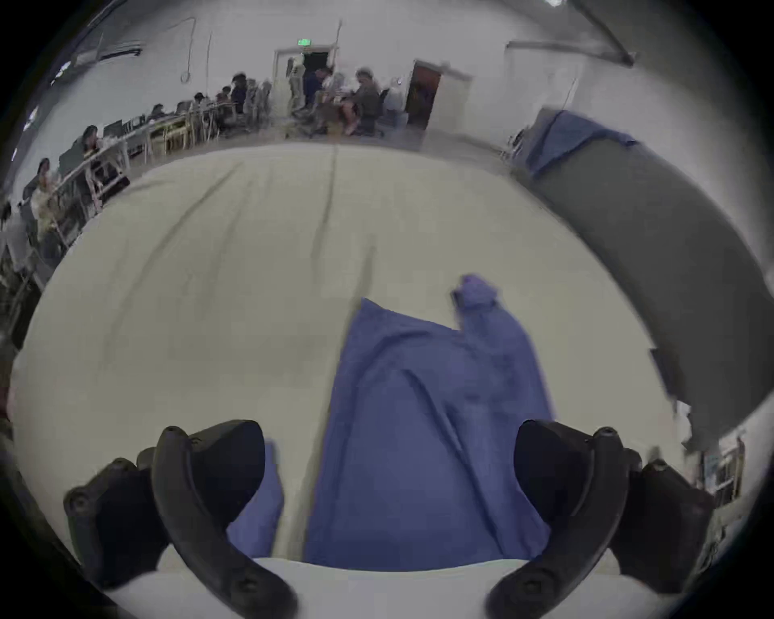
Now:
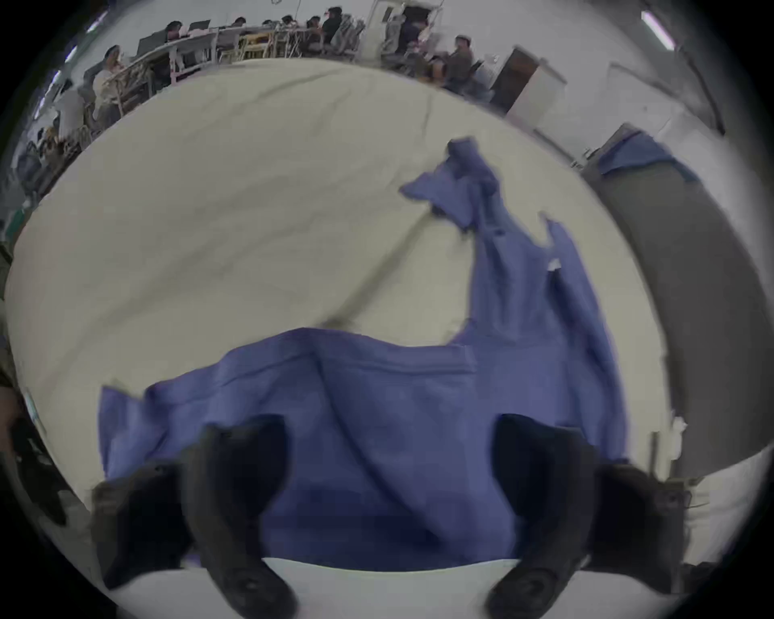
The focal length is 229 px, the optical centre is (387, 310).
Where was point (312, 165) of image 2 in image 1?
[214, 412]
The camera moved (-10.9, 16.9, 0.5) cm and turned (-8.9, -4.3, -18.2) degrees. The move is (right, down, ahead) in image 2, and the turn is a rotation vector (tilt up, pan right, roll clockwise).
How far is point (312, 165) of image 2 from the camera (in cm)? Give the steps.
In image 1: (214, 412)
Lens distortion: too large to triangulate
Estimated depth ≈ 20.1 cm
